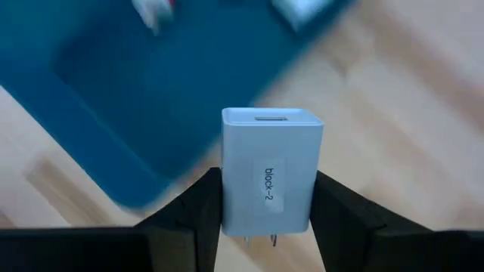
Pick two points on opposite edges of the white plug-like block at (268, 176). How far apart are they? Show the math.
True span ≈ 3.4 cm
Endpoints: (221, 176), (315, 177)
Span in pixels = √((315 - 221)² + (177 - 176)²) = 94 px
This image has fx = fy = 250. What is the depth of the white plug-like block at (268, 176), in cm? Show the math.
Distance = focal length × true span / span in pixels = 250 × 3.4 / 94 = 9.0 cm
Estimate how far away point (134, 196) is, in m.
0.207
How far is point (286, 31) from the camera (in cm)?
22.1
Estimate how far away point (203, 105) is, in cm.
21.5
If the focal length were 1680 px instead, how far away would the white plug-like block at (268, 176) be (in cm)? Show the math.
Distance = focal length × true span / span in pixels = 1680 × 3.4 / 94 = 60.8 cm
